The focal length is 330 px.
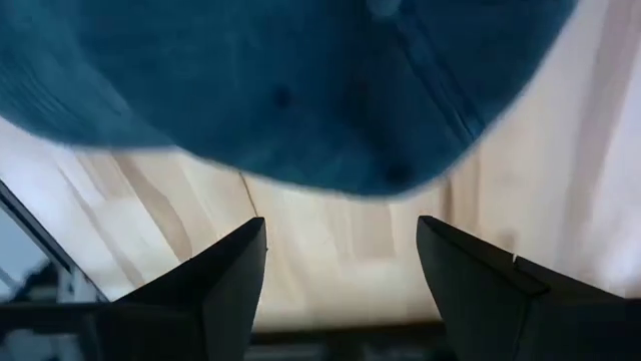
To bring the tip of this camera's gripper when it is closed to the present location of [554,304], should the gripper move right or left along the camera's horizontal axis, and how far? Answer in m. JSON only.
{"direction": "right", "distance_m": 0.030}

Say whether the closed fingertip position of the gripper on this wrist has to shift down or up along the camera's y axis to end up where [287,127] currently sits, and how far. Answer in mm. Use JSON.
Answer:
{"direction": "up", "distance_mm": 46}

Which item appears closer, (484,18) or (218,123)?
(484,18)

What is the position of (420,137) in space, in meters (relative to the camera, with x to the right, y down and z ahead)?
(0.052, -0.022, 0.165)

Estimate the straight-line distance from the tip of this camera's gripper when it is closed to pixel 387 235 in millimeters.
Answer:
152

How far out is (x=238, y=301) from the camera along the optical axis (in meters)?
0.077

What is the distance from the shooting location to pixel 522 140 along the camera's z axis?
7.92 inches

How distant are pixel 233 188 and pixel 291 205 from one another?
0.045m

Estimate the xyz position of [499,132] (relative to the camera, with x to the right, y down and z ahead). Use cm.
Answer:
(11.2, -2.9, 19.9)

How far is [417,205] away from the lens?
23.6 centimetres

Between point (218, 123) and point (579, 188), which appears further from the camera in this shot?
point (579, 188)

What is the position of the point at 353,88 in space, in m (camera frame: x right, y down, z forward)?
(0.017, -0.045, 0.161)

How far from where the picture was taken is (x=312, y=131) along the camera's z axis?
172 millimetres

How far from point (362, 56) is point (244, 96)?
6.2 centimetres

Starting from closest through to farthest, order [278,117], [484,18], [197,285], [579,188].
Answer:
[197,285] < [484,18] < [278,117] < [579,188]

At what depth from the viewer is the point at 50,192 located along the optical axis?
254 mm

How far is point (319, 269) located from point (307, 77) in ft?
0.578

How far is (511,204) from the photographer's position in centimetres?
22.8

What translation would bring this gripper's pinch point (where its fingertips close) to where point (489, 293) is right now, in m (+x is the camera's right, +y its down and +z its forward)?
(0.027, 0.006, -0.039)

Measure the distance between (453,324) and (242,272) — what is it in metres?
0.057

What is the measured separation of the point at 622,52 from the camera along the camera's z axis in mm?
169

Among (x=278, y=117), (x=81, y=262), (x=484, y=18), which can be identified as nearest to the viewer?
(x=484, y=18)

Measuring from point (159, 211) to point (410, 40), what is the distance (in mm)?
222

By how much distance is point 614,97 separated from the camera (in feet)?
0.597

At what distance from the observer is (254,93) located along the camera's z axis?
16.5 centimetres

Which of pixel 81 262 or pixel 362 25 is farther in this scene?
pixel 81 262

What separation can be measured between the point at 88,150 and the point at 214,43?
14.5 cm
